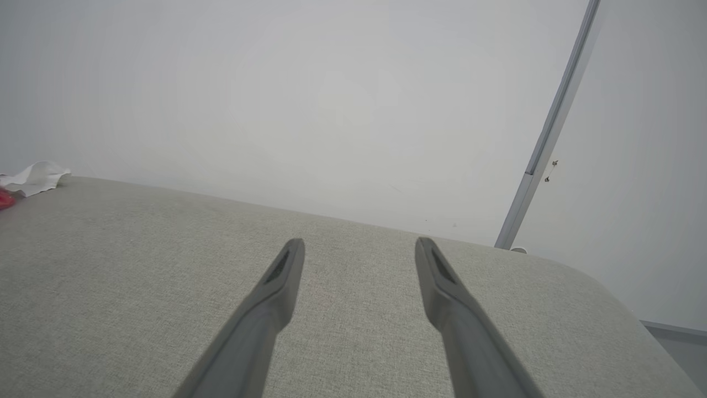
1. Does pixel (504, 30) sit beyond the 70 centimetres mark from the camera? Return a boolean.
false
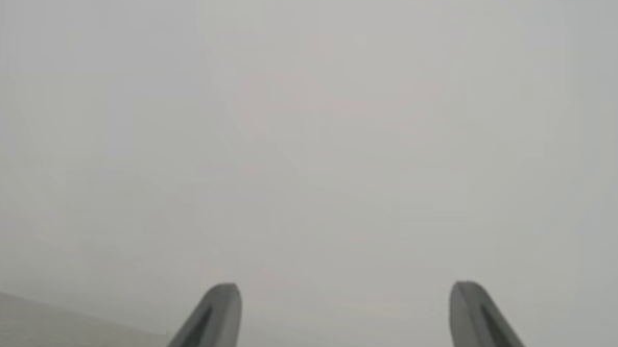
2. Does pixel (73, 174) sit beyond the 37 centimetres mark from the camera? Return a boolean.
true
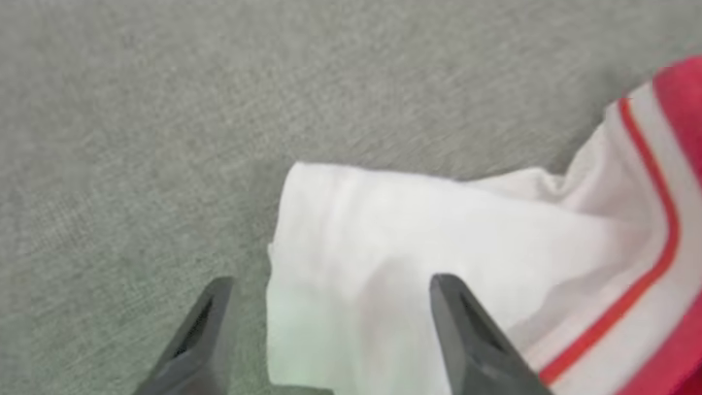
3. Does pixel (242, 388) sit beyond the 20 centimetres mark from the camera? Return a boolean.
false
